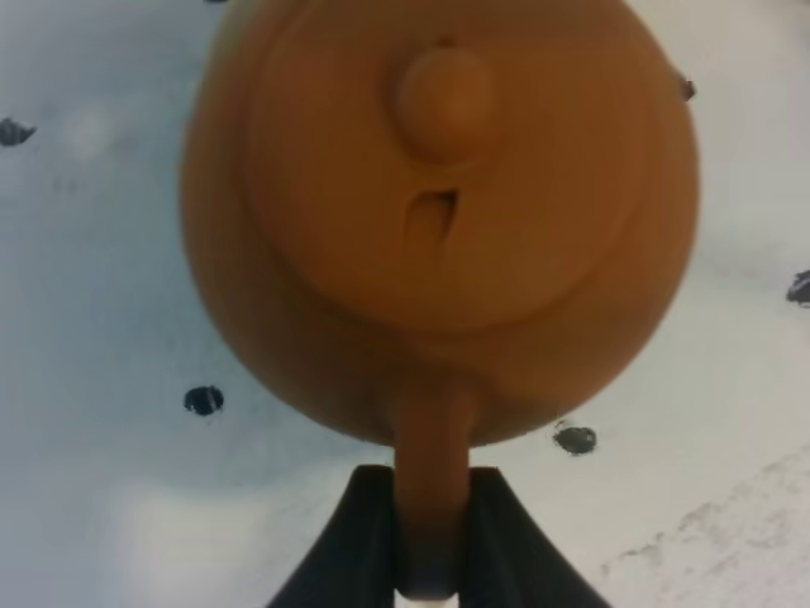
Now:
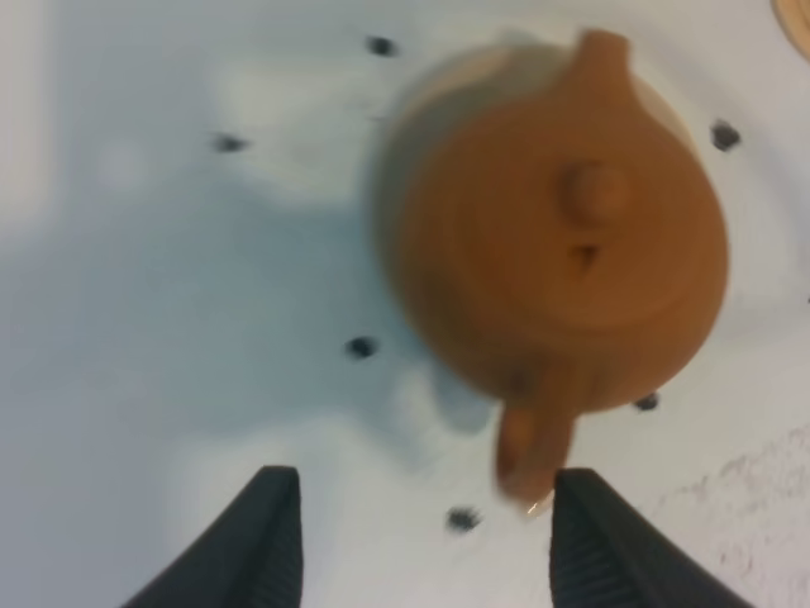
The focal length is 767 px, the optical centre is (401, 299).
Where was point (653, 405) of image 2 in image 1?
[591, 446]
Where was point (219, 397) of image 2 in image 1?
[19, 479]
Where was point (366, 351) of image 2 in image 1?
[215, 402]
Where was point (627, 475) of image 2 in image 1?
[560, 539]
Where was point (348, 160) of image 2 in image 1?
[172, 151]
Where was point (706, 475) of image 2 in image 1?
[660, 532]
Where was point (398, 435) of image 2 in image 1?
[262, 511]
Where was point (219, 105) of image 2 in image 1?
out of view
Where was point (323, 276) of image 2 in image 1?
[149, 310]
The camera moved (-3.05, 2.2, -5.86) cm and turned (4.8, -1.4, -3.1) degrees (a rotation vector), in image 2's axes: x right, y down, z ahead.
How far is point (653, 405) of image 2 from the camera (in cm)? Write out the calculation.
In image 1: (591, 446)
Lens distortion: small
With the camera's turn undone = (591, 446) rotated by (-4.8, 1.4, 3.1) degrees = (605, 526)
Shift in y = 526 - 405 = 121 px
Pixels from centre = 526 - 299 = 227 px
Depth = (focal length * move down - pixels from centre * move ahead) / shift = (767 * 2.2 - 227 * (-5.86)) / 121 = (1687.4 - (-1330.22)) / 121 = 3017.62 / 121 = 24.9 cm
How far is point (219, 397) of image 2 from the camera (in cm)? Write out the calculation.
In image 1: (19, 479)
Lens distortion: small
With the camera's turn undone = (19, 479) rotated by (-4.8, 1.4, 3.1) degrees = (23, 525)
Shift in x = 23 - 219 = -196 px
Pixels from centre = 23 - 401 = -378 px
Depth = (focal length * move right - pixels from centre * move ahead) / shift = (767 * (-3.05) - (-378) * (-5.86)) / (-196) = (-2339.35 - 2215.08) / (-196) = -4554.43 / (-196) = 23.2 cm
